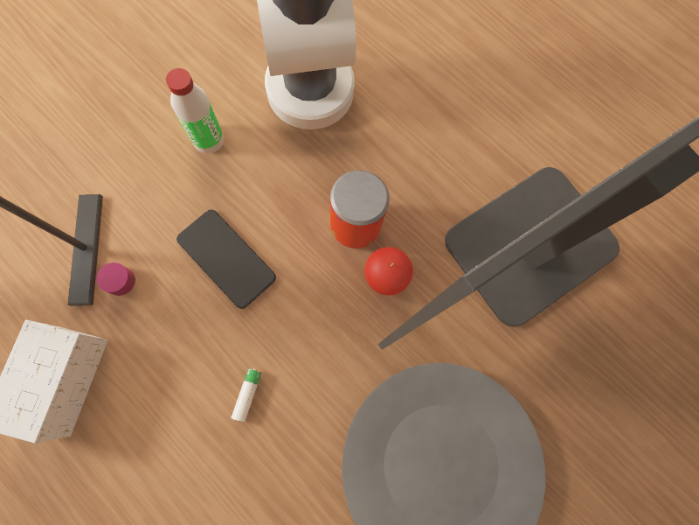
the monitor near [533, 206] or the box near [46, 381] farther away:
the monitor
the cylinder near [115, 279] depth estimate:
62cm
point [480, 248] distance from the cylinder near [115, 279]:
51cm
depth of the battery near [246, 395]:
60cm
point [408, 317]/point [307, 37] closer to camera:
point [307, 37]
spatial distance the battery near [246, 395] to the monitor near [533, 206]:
49cm
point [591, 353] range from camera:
65cm
